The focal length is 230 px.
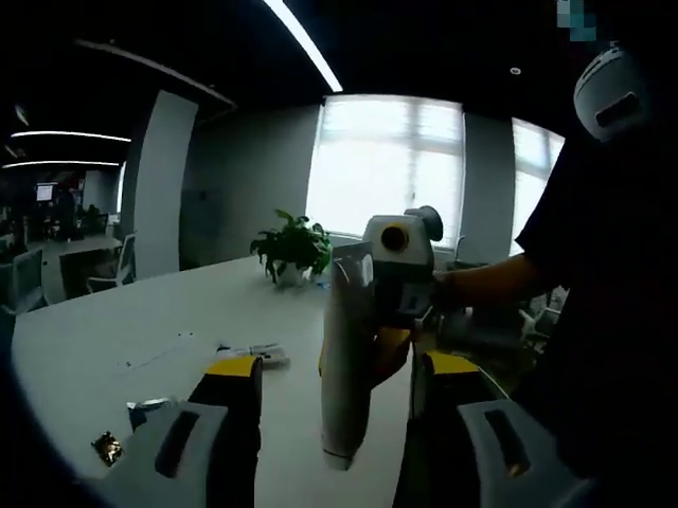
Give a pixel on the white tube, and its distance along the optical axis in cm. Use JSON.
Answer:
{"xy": [345, 370], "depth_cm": 10.3}

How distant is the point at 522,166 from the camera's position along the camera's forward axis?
6.104 feet

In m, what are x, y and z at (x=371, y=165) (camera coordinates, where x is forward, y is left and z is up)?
(2.429, -0.319, 1.018)

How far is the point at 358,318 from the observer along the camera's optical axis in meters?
0.098

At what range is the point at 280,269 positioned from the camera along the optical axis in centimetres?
100.8

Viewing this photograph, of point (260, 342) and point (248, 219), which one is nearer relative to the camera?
point (260, 342)

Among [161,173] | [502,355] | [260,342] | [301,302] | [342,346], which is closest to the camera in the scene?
[342,346]

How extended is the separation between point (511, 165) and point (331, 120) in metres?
2.268

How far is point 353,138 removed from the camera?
2433 millimetres

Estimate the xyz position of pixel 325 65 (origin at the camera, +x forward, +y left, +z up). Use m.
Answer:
(1.599, 0.173, 1.839)

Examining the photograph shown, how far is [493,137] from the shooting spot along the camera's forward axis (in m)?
1.915

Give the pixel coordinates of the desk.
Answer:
[127,340]

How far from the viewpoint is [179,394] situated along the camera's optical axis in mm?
289

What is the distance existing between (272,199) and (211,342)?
2.468 m

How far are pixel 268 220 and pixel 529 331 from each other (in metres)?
3.242

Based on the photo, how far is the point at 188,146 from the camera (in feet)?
7.454

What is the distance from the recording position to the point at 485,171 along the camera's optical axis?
2011mm

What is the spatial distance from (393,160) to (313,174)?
38.41 inches

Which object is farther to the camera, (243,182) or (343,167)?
(243,182)
